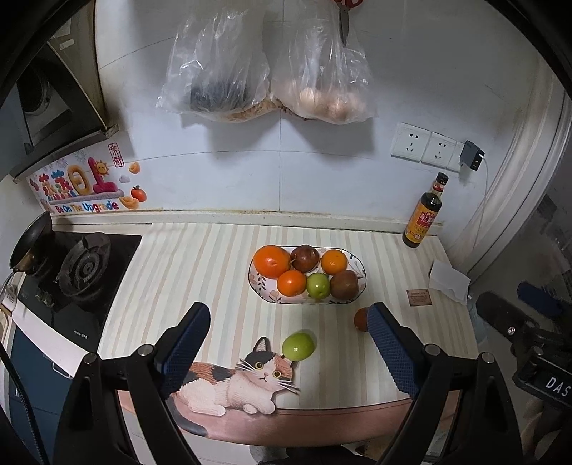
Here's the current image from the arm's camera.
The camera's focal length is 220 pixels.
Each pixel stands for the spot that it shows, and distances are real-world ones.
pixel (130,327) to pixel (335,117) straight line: 24.1 inches
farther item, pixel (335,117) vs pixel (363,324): pixel (363,324)
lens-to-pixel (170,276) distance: 19.6 inches
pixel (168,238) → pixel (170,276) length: 5.5 inches
